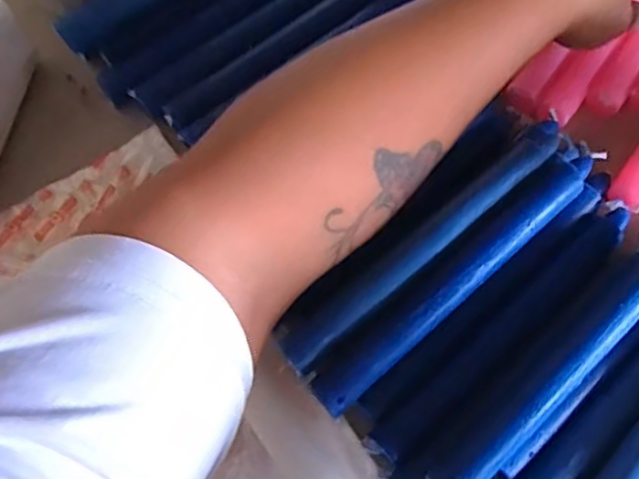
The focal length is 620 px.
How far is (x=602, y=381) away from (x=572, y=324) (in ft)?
0.111

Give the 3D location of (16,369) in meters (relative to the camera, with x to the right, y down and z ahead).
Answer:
(-0.084, 0.037, 0.181)

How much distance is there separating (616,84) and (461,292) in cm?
19.0

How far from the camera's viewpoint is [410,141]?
10.21 inches

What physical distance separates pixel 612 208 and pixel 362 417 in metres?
0.195

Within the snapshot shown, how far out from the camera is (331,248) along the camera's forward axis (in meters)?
0.257

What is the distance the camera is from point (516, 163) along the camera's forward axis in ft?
1.151

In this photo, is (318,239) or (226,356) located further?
(318,239)

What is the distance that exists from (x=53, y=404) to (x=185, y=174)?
0.087 m

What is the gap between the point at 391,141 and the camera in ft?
0.826

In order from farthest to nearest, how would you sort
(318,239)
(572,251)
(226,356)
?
(572,251) > (318,239) > (226,356)

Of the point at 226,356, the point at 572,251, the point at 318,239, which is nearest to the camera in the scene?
the point at 226,356

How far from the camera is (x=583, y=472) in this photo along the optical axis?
0.300 meters

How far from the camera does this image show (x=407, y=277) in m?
0.329

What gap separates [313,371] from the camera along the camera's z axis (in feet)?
1.037

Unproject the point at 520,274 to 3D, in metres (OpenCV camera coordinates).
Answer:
(0.117, 0.021, 0.346)

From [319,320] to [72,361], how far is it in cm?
15.7

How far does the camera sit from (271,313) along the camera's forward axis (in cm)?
25.0

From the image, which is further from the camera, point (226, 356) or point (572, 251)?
point (572, 251)

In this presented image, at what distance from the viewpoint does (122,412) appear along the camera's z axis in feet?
0.609

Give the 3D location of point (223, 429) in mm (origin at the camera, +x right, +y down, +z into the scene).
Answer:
(-32, 65, 213)

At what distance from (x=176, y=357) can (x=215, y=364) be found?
0.54 inches
